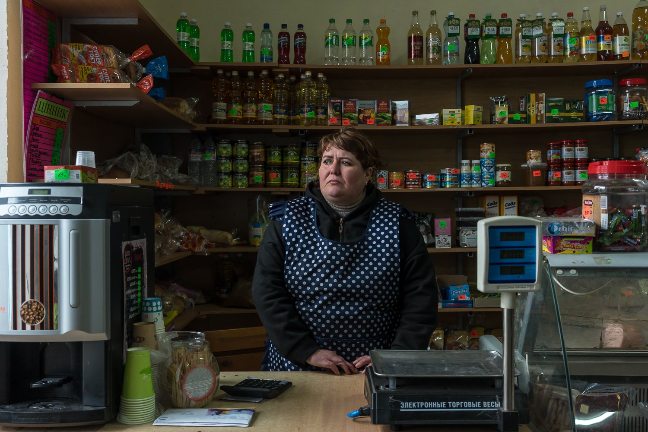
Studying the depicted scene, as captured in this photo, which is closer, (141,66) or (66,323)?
(66,323)

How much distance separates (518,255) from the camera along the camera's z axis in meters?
1.00

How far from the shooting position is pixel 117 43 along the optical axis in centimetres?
309

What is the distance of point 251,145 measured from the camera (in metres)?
3.72

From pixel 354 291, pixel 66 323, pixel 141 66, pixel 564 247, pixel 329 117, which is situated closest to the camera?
pixel 66 323

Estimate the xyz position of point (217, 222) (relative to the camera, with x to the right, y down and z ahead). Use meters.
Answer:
(-0.77, 0.04, 4.01)

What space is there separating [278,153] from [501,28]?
65.7 inches

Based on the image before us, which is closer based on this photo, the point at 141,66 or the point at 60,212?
the point at 60,212

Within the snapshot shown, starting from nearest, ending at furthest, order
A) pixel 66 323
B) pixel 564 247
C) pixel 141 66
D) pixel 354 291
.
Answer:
pixel 66 323 → pixel 564 247 → pixel 354 291 → pixel 141 66

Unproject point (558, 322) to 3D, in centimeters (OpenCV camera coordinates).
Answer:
(51, 23, 120)

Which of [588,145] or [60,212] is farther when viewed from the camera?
[588,145]

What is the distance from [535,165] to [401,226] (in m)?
1.95

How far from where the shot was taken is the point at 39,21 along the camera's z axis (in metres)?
2.23

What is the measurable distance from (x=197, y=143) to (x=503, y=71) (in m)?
2.11

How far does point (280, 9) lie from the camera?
399 cm

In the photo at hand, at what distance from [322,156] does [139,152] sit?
4.72 ft

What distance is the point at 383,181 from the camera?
145 inches

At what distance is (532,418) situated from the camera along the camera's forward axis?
1.26m

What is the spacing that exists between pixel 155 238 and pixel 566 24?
2980 mm

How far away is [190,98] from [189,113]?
0.73ft

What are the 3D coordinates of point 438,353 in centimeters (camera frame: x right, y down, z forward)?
(28, 33, 134)

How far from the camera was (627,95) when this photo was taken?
3594 mm

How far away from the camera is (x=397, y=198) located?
397 centimetres
